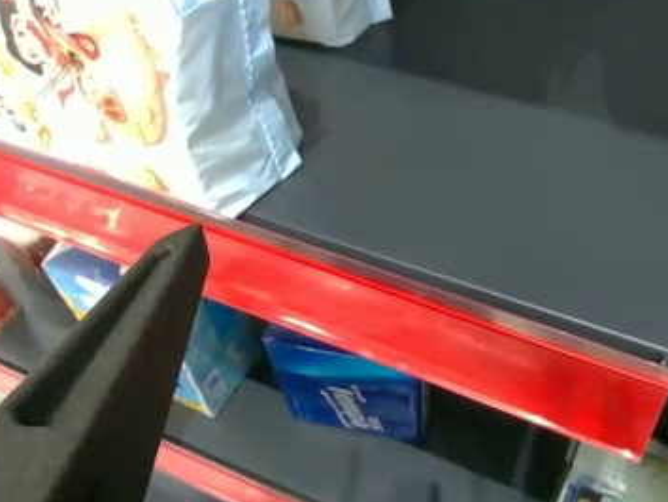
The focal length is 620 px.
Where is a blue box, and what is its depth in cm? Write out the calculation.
Pixel: (344, 391)
Edges: (274, 367), (423, 422)
Size in pixels = √((423 − 274)² + (422 − 367)²) = 159 px
True size ≈ 15.5 cm
Distance from the camera = focal length × true size ÷ size in pixels = 620 × 15.5 ÷ 159 = 60.4 cm
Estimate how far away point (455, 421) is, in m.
0.66
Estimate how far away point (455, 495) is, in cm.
61.5
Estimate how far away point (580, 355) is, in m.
0.24
